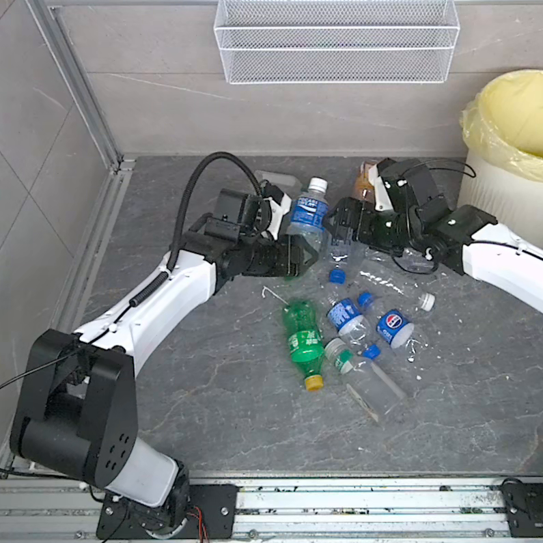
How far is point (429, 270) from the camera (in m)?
0.717
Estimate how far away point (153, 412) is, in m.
0.852
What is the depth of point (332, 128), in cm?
120.2
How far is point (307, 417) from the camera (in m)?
0.842
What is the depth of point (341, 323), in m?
0.898
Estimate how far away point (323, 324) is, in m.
0.948
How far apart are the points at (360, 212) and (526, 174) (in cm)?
29.9
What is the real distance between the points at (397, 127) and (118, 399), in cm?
90.9
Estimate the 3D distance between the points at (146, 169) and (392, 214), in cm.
72.3
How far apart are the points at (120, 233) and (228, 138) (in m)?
0.343
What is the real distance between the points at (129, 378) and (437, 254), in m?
0.374
